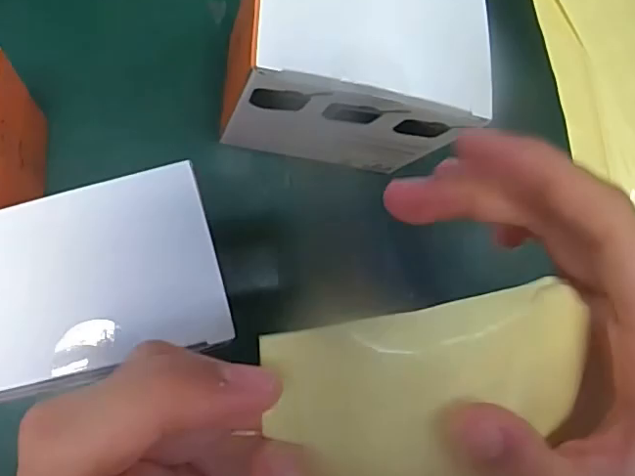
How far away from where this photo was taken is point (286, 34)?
0.206 meters

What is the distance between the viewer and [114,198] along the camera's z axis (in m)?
0.186

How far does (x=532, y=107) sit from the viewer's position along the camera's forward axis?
1.250 feet

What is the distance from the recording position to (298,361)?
119 millimetres

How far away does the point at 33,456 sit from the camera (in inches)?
3.47

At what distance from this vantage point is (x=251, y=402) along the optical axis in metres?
0.102

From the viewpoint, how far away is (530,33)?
384 mm

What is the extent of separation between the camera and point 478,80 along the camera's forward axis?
231 mm

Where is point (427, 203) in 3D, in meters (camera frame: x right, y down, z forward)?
(0.030, -0.009, 0.162)

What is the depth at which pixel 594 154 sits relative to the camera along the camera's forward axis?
0.385 meters
